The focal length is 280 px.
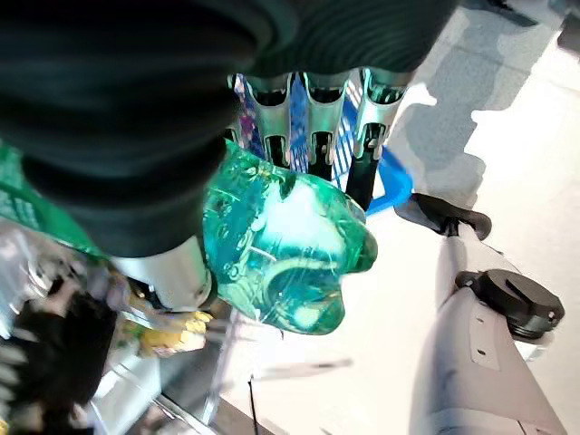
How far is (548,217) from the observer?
0.61m

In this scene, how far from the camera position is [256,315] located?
11.1cm

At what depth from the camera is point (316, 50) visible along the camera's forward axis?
0.07 meters

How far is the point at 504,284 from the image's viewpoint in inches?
11.33

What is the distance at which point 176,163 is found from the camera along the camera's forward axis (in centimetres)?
5.8

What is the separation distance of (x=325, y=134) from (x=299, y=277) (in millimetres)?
79

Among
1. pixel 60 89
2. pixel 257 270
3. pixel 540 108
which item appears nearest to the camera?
pixel 60 89

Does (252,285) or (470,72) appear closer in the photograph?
(252,285)

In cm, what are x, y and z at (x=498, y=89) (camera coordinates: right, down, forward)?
(48.0, -30.6, 61.6)

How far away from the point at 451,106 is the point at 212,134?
0.77 m

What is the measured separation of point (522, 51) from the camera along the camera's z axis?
59.0 cm

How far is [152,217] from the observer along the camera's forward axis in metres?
0.06

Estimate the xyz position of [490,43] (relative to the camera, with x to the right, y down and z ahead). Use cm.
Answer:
(46.1, -40.3, 61.1)

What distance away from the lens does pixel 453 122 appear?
66.0 centimetres

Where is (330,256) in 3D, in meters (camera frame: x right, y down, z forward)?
(0.020, 0.010, 0.106)

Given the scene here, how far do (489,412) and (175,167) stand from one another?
191mm

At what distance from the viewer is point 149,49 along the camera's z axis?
0.04 meters

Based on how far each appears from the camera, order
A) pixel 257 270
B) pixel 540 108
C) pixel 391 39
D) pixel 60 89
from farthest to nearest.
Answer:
pixel 540 108, pixel 257 270, pixel 391 39, pixel 60 89

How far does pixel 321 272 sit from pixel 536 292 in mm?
306

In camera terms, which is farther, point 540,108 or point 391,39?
point 540,108

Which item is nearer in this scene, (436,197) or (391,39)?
(391,39)

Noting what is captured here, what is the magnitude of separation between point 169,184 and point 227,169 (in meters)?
0.06

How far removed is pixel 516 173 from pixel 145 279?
0.79m
